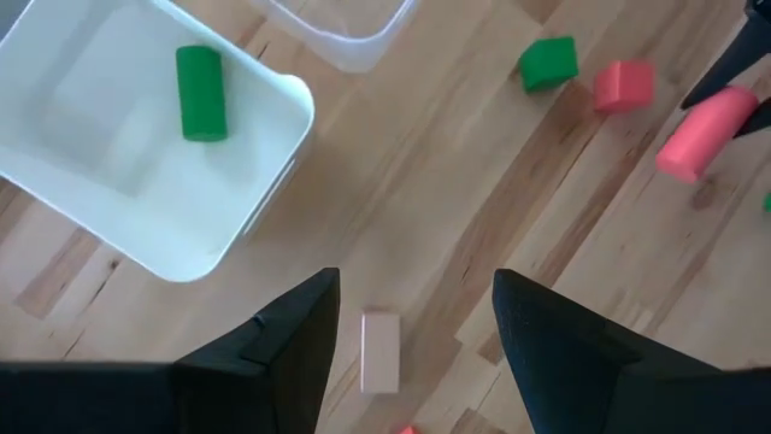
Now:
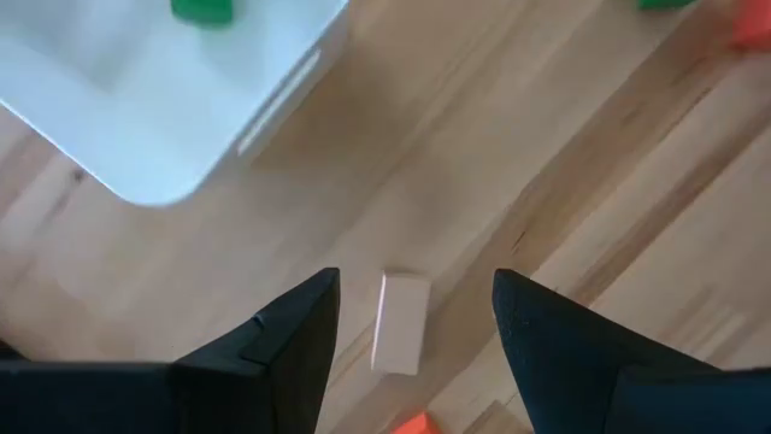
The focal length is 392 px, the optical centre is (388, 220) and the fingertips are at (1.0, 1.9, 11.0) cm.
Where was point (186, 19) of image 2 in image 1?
[193, 142]
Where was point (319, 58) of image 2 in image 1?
[296, 159]
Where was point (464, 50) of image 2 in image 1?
[403, 133]
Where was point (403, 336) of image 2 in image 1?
[384, 362]
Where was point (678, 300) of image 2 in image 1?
[599, 304]
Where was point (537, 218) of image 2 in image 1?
[478, 254]
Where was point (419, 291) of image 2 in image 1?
[392, 323]
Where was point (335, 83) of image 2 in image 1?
[308, 173]
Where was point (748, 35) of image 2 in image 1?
[606, 104]
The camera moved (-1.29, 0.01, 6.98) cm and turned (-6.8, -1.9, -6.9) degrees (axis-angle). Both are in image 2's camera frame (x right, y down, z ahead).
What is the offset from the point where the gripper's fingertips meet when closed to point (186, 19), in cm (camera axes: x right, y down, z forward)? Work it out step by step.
Match in image 1: (193, 142)
Lens distortion: small
With the camera's turn undone = (193, 142) rotated by (6.8, 1.9, 6.9) degrees = (216, 71)
Shift in y = 71 - 19 = 52 px
Pixels from centre = 71 - 220 = -149 px
Depth = (focal length * move down - pixels from centre * move ahead) / shift = (392 * 0.01 - (-149) * 6.98) / 52 = (3.92 - (-1040.02)) / 52 = 1043.94 / 52 = 20.1 cm
Right of the camera ≈ -10.6 cm
Down from the camera ≈ -10.5 cm
From the fingertips = (right, down, depth) - fingertips = (-10.6, -10.5, 20.1) - (1.0, 1.9, 11.0) = (-11.6, -12.4, 9.1) cm
Between the fingers? no
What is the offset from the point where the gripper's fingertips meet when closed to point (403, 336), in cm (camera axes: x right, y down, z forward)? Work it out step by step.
Match in image 1: (384, 362)
Lens distortion: small
With the camera's turn undone = (384, 362) rotated by (6.8, 1.9, 6.9) degrees = (383, 311)
Shift in y = 311 - 336 = -25 px
Pixels from centre = 311 - 220 = 91 px
Depth = (focal length * move down - pixels from centre * move ahead) / shift = (392 * 0.01 - 91 * 6.98) / (-25) = (3.92 - 635.18) / (-25) = -631.26 / (-25) = 25.3 cm
Right of the camera = (x - centre x) * depth / focal length = (403 - 388) * 25.3 / 392 = 1.0 cm
Down from the camera = (y - centre y) * depth / focal length = (336 - 220) * 25.3 / 392 = 7.5 cm
From the fingertips = (right, down, depth) - fingertips = (1.0, 7.5, 25.3) - (1.0, 1.9, 11.0) = (0.0, 5.6, 14.3) cm
Between the fingers? no
